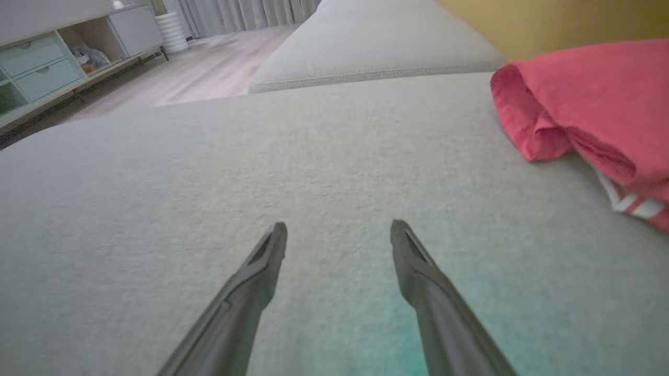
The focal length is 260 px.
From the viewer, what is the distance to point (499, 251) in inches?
5.35

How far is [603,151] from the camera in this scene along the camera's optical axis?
144 millimetres

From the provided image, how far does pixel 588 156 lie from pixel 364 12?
853 millimetres

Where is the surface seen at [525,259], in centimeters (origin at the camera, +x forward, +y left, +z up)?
(13.1, -9.9, -2.7)

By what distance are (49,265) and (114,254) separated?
5.4 cm

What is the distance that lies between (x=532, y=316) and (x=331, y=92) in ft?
0.970

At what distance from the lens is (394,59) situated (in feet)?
1.623

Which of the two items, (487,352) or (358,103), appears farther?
(358,103)

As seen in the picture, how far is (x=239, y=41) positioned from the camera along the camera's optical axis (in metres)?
2.707

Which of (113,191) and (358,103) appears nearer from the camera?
(113,191)

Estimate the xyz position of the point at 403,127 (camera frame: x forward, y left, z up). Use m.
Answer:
(0.227, -0.060, 0.072)

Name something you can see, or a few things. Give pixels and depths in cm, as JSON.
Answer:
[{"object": "garment", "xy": [591, 105], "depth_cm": 16.0}, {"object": "low cabinet", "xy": [68, 57], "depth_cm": 163.9}]

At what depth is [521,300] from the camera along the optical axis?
0.119 metres

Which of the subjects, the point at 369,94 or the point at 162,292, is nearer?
the point at 162,292

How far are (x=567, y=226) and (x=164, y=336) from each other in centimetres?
22.7

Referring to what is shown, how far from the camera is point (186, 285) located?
5.78 inches

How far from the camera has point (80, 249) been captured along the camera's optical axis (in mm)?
177

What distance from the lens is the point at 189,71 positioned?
207.1cm
